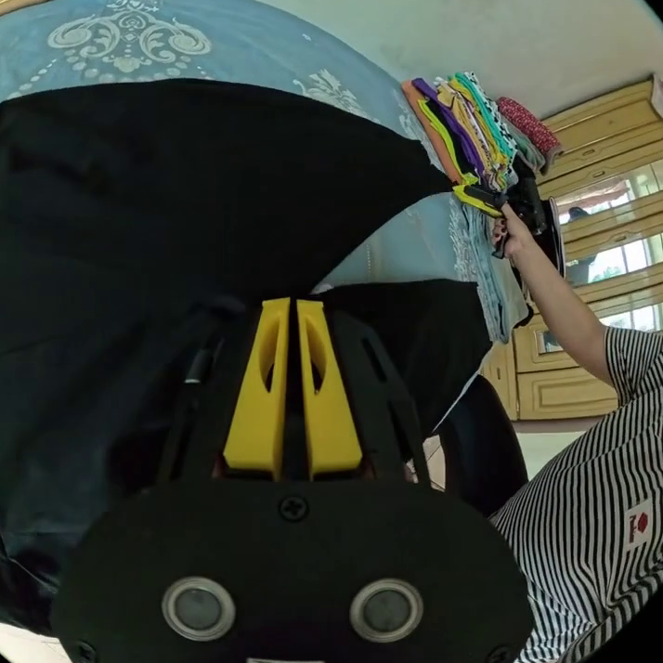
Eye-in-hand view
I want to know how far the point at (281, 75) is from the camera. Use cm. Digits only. 39.9
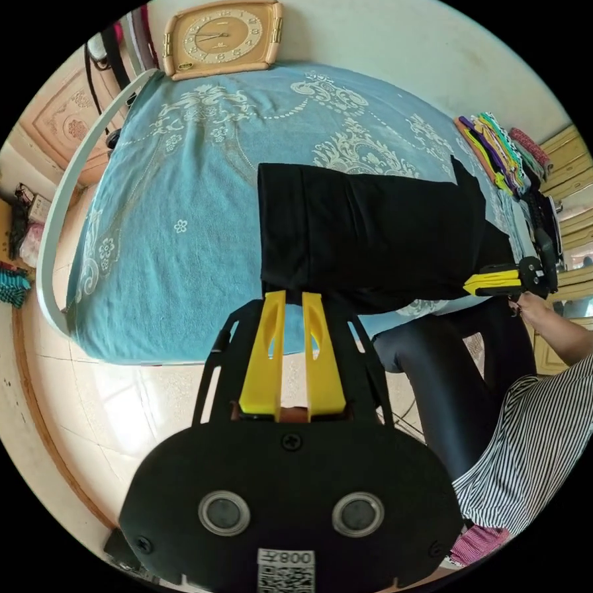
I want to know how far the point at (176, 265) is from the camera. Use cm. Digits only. 33.6
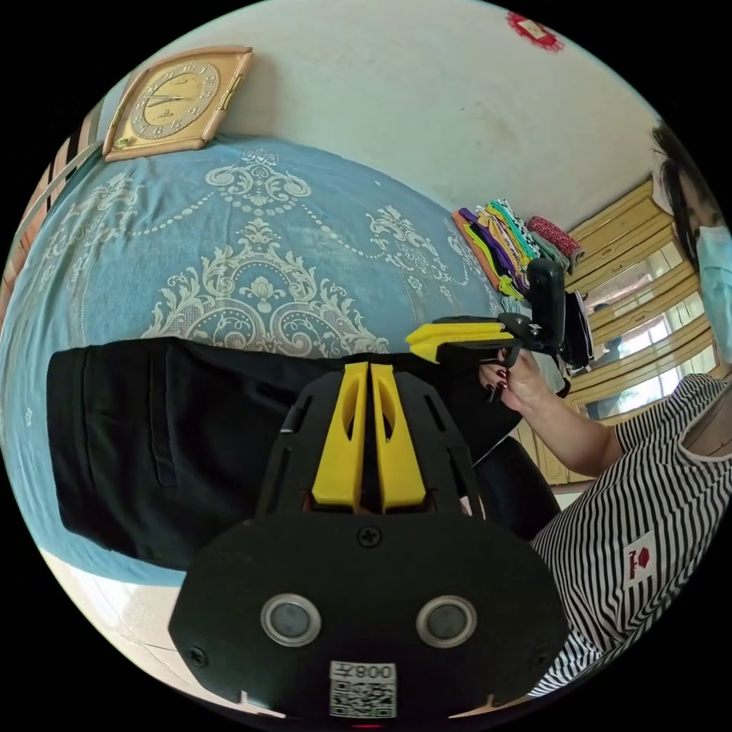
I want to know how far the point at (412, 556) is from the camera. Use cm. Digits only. 4.1
